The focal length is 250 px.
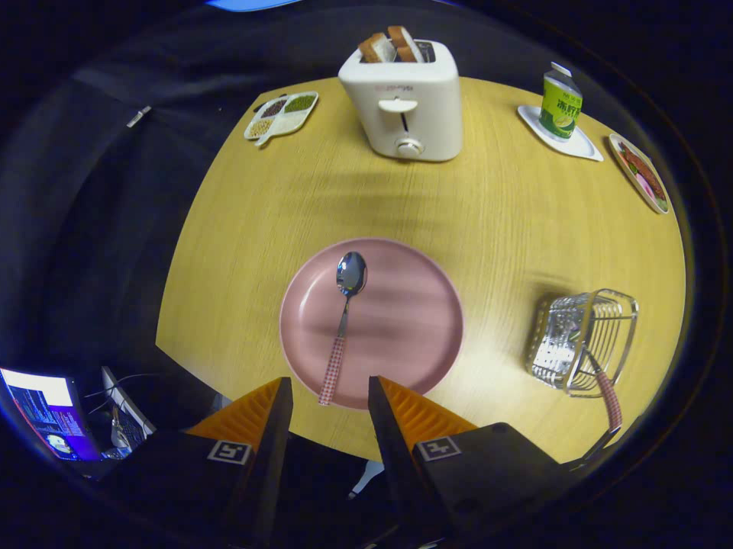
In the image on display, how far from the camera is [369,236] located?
31.4cm

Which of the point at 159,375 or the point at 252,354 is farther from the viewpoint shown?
the point at 159,375

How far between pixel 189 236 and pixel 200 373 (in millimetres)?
317

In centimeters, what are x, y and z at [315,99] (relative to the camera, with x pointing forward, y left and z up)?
(40.4, 8.9, 43.7)

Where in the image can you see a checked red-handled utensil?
(607, 395)

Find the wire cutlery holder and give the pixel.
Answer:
(581, 338)

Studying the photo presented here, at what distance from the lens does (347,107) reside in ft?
1.286

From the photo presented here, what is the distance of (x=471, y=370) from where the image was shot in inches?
9.54

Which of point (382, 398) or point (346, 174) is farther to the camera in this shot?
point (346, 174)

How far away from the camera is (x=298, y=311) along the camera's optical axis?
302mm

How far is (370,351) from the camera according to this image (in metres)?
0.274

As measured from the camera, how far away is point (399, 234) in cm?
30.4

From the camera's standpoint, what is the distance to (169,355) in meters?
0.370

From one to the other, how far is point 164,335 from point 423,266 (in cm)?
52.1

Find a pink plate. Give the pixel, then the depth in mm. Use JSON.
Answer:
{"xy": [417, 319], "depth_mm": 269}

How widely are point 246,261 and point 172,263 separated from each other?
0.233m

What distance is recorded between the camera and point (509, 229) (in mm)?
267

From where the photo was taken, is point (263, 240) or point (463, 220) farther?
point (263, 240)

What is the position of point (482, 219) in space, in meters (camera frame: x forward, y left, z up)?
(0.279, -0.144, 0.077)

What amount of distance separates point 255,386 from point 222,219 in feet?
1.123

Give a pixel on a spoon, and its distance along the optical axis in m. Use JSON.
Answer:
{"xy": [343, 319], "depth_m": 0.287}

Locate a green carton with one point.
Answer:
(560, 103)

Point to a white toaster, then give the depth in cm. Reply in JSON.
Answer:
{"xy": [405, 103], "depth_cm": 19.5}
